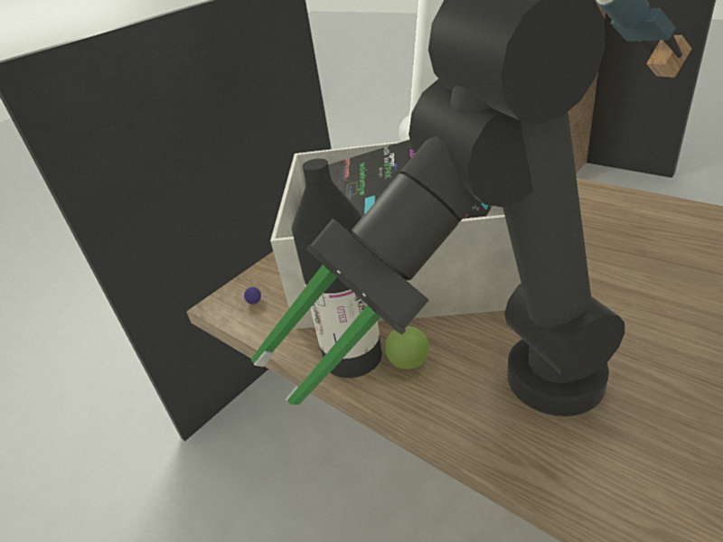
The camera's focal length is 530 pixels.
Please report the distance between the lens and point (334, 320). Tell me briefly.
About 27.4 inches from the camera.
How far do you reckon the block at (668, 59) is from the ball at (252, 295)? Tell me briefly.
Approximately 36.6 inches.
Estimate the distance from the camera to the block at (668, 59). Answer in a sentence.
The depth is 41.6 inches.
